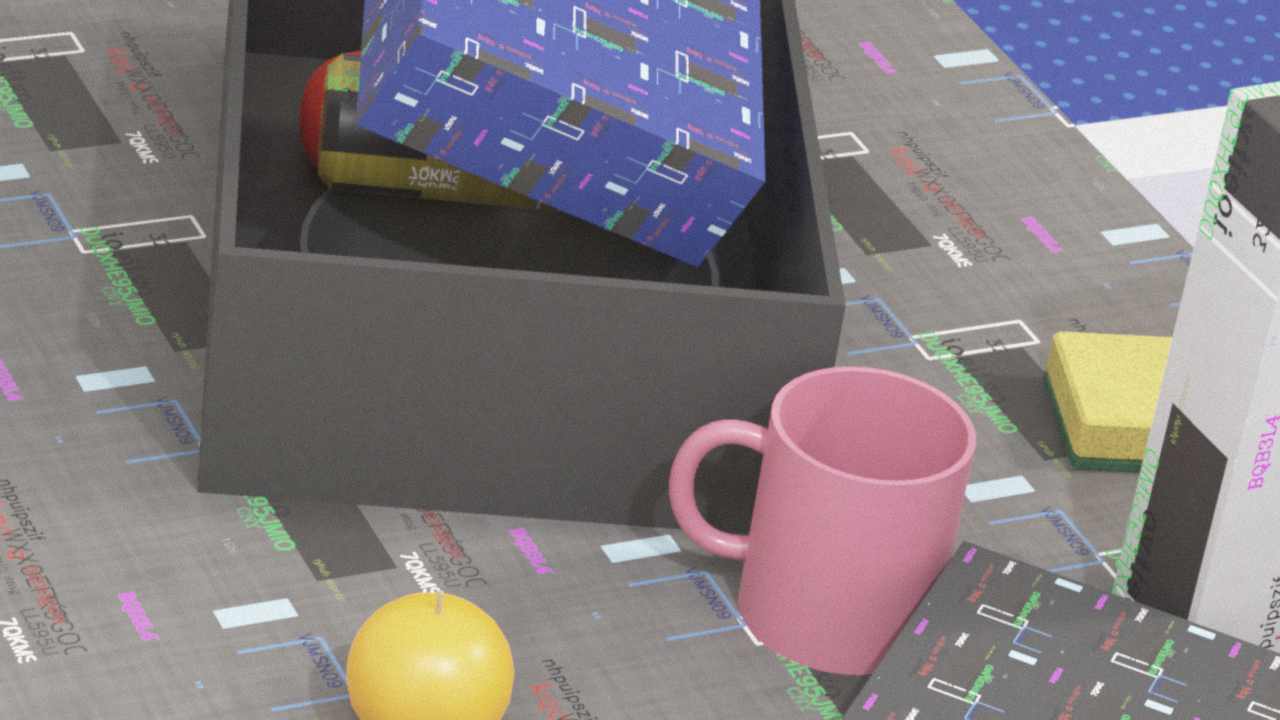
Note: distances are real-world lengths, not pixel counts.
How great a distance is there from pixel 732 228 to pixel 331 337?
325 mm

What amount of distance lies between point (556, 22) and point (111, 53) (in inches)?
14.37

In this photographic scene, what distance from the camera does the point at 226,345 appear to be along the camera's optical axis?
1.767m

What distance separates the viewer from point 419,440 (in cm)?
179.8

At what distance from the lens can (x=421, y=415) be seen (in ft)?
5.877

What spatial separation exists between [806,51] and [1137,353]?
330mm

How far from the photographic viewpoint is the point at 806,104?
1909 millimetres

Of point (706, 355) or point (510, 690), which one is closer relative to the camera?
point (510, 690)

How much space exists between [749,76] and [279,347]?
25.0cm

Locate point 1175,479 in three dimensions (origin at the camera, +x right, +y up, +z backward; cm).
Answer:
(21.6, -4.8, -172.4)

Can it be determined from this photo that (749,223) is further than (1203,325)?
Yes

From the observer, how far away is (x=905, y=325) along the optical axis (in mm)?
1991

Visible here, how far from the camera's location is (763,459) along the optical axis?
1.754 metres

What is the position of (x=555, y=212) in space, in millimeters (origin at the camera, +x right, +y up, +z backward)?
(-39, 68, -1971)

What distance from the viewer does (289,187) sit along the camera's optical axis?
201.6 centimetres

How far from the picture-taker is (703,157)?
1813 millimetres

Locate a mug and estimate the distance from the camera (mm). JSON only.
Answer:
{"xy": [835, 526], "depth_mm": 1722}

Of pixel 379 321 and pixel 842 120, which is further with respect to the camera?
pixel 842 120
